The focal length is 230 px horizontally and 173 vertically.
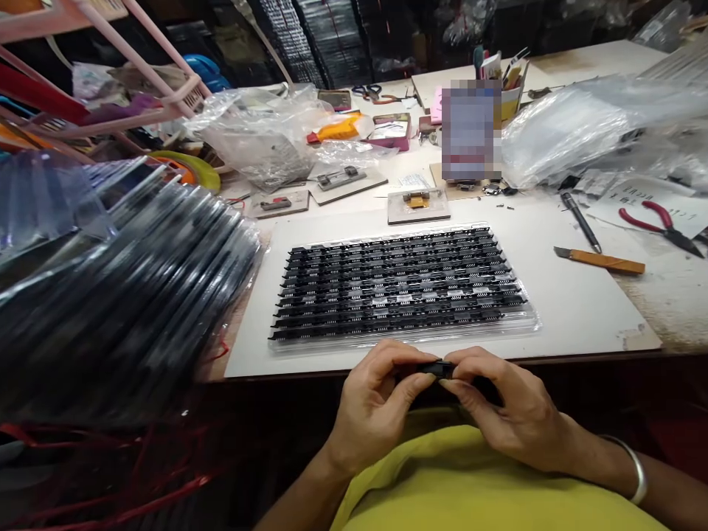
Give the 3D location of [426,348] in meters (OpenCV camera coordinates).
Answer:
(0.085, 0.129, 0.257)

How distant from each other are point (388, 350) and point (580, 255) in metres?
0.300

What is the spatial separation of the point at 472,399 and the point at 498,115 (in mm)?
471

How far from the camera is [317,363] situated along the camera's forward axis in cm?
28.8

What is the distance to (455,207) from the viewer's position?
1.213ft

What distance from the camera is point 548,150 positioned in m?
0.310

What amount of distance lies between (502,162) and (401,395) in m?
0.489

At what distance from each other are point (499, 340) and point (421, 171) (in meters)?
0.451

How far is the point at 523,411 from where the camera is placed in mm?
134

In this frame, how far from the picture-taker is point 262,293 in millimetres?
368

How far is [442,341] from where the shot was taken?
255mm

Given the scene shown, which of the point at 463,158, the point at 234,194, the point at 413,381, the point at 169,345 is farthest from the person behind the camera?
the point at 234,194

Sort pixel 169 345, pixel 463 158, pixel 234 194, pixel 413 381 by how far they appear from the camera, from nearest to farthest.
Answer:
1. pixel 413 381
2. pixel 169 345
3. pixel 463 158
4. pixel 234 194

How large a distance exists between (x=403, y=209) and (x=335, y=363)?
32.4cm

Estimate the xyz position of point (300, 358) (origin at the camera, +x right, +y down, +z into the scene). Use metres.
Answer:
(-0.060, 0.149, 0.299)

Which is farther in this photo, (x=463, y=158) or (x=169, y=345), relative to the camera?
(x=463, y=158)

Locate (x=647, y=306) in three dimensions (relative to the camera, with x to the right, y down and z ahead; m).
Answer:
(0.343, 0.065, 0.206)

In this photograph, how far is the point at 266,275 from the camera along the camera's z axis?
0.388 meters

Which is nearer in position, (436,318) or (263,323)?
(436,318)

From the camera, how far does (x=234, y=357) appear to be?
331 mm

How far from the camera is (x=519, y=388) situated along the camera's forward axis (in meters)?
0.135

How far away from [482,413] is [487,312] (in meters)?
0.123
